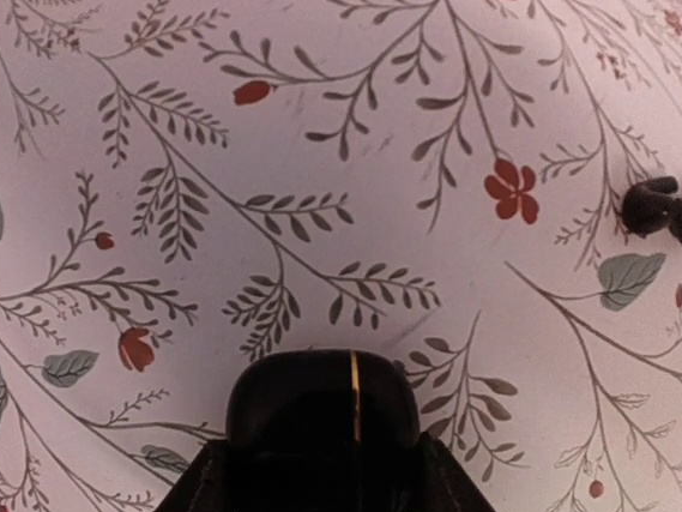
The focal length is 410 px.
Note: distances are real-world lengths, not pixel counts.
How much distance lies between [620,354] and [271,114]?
0.424 ft

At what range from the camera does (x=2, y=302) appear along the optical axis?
0.335ft

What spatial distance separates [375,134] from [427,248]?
3.4 cm

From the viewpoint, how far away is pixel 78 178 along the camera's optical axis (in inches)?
4.15

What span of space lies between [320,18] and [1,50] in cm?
12.7

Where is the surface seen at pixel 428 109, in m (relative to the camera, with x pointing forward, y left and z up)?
(0.110, -0.025, 0.041)

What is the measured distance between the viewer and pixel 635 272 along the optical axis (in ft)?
0.357

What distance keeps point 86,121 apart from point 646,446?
0.217m

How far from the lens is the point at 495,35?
0.367 ft

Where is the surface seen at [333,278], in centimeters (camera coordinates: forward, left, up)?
(10.6, 0.2, -0.6)

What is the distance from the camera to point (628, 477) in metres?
0.105

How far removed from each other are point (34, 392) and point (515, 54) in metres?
0.189

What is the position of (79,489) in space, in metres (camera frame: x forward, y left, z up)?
(0.099, 0.084, -0.077)

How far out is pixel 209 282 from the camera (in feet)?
0.344

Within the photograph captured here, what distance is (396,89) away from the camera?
0.110 meters

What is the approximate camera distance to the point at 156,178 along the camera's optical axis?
0.348 feet

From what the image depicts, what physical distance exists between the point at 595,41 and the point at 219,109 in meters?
0.131

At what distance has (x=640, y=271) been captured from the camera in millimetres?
109
